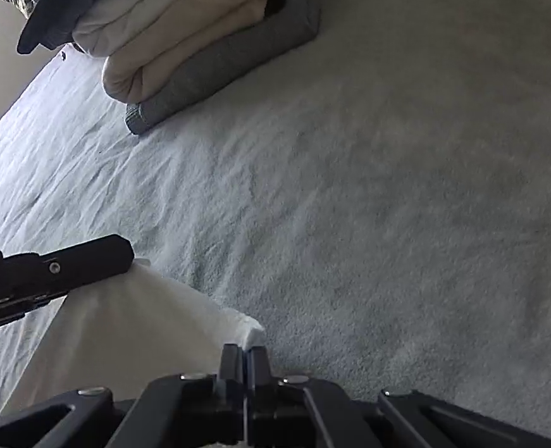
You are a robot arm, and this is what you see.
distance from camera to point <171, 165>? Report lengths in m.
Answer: Roughly 0.349 meters.
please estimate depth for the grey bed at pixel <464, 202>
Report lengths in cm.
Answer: Roughly 17.1 centimeters.
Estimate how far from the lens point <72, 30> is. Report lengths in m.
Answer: Roughly 0.365 meters.
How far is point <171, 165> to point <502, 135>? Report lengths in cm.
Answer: Roughly 24.4 centimeters.
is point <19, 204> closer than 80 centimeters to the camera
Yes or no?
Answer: Yes.
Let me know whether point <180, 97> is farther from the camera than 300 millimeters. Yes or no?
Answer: Yes.
